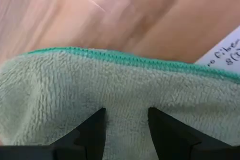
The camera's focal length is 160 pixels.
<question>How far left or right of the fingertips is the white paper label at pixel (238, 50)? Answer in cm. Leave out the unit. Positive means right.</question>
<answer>6.2</answer>
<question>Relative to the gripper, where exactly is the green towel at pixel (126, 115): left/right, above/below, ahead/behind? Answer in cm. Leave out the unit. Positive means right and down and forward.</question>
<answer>(0.0, 0.1, 0.1)</answer>
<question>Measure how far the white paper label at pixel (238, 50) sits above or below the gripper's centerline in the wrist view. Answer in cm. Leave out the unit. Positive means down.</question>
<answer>-4.5</answer>
